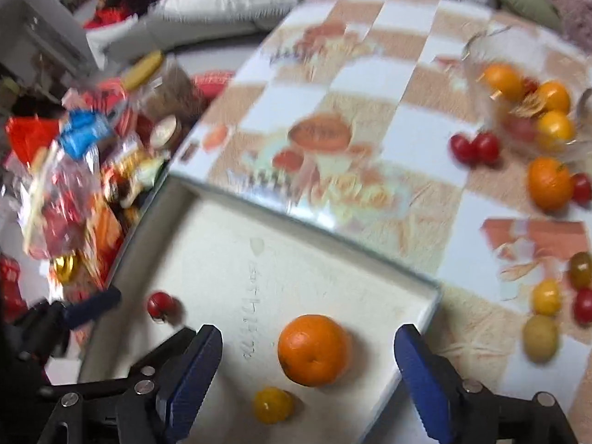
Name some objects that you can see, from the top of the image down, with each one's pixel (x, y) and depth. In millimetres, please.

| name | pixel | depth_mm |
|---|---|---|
| orange fruit | [505, 78] | 143 |
| red cherry tomato | [488, 144] | 151 |
| red cherry tomato | [464, 151] | 158 |
| red cherry tomato | [161, 306] | 181 |
| orange fruit | [313, 350] | 130 |
| yellow cherry tomato | [271, 405] | 141 |

